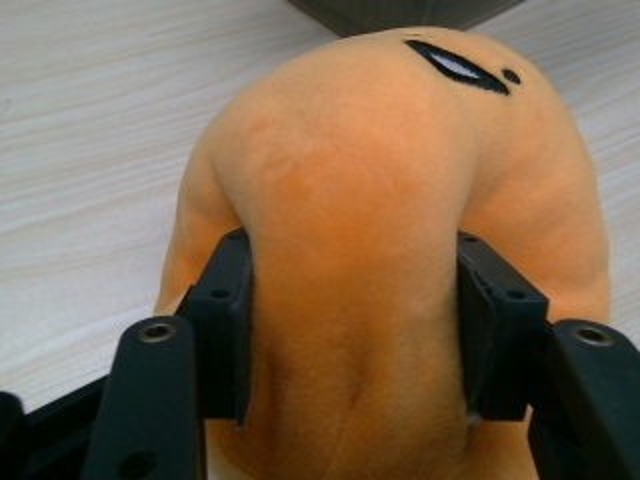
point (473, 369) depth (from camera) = 0.08 m
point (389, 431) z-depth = 0.08 m
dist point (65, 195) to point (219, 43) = 0.14 m
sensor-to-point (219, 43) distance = 0.28 m
